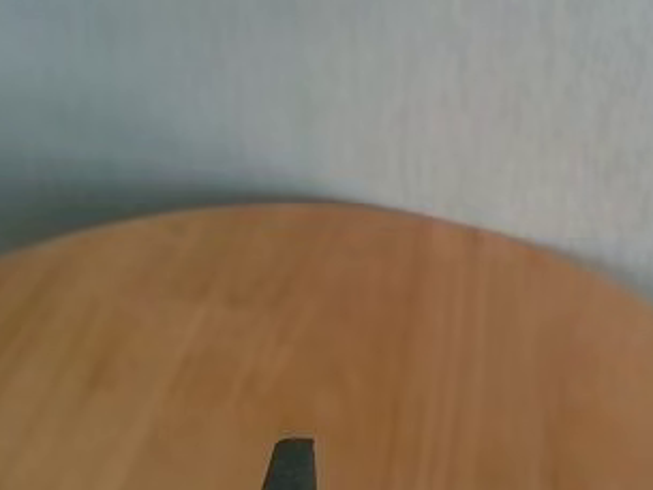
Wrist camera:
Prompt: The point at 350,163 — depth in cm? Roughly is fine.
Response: 59cm

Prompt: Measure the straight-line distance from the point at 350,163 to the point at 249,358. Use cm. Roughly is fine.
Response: 17cm

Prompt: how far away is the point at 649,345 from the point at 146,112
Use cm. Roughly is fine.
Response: 40cm

